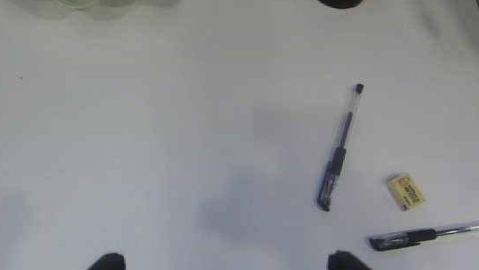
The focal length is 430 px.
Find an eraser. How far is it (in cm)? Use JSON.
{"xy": [405, 192], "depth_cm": 42.0}
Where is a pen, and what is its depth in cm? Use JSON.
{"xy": [333, 171], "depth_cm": 41.6}
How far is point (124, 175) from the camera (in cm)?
37.9
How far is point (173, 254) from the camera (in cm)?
36.3
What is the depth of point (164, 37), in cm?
43.8
